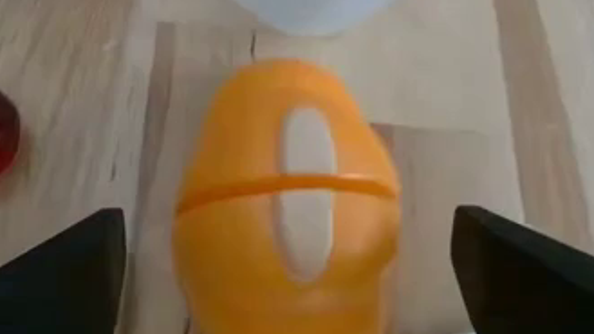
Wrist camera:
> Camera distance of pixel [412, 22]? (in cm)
15.8 cm
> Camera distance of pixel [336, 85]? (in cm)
11.5 cm
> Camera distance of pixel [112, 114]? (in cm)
13.2 cm
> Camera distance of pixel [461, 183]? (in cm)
14.4 cm
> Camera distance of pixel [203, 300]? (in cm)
10.4 cm
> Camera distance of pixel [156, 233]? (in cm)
12.5 cm
